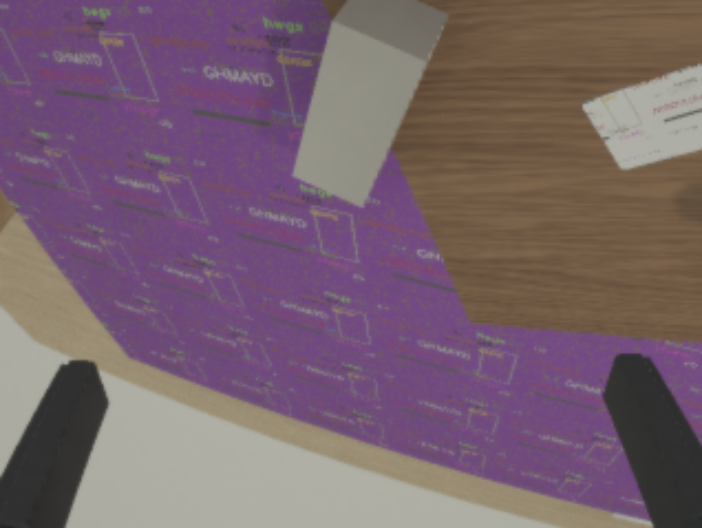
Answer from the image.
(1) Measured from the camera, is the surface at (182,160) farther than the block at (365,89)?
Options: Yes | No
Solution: Yes
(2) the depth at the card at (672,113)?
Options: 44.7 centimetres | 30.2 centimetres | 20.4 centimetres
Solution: 30.2 centimetres
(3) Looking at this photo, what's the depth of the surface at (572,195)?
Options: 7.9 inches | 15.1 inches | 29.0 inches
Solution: 15.1 inches
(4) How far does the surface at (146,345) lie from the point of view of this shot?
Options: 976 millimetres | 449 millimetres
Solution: 976 millimetres
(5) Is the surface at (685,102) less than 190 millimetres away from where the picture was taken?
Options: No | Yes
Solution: No
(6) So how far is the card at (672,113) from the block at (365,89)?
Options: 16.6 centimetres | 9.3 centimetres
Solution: 16.6 centimetres
